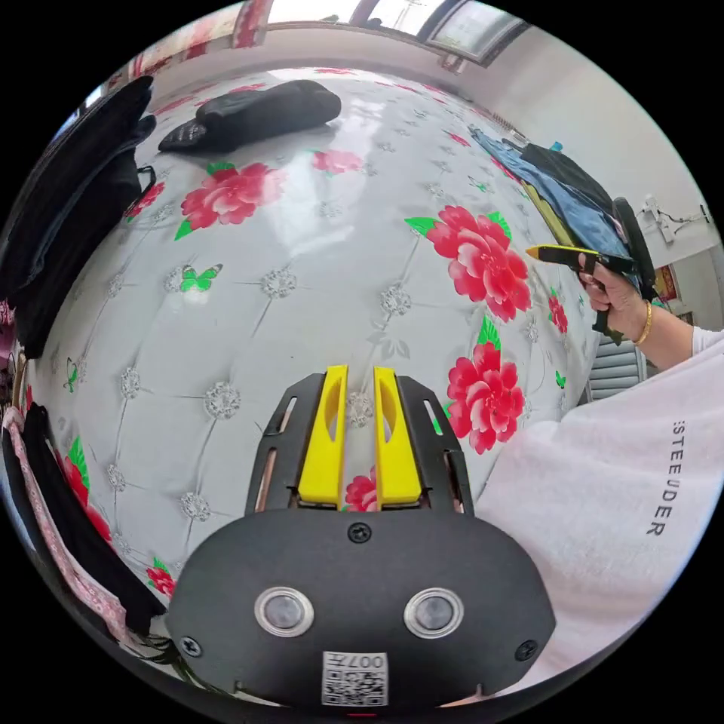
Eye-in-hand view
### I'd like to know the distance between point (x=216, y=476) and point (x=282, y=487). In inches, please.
About 5.7 in

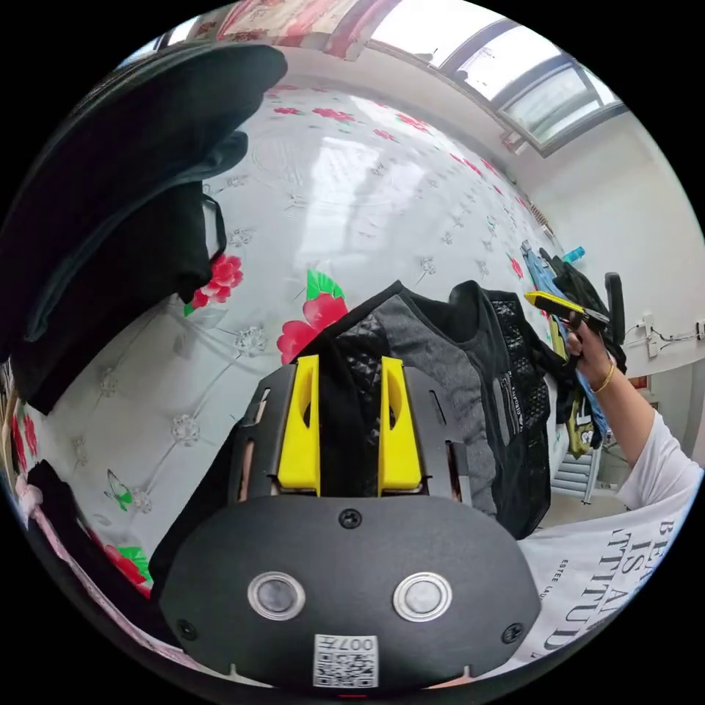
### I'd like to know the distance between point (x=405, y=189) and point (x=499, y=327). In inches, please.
About 14.8 in

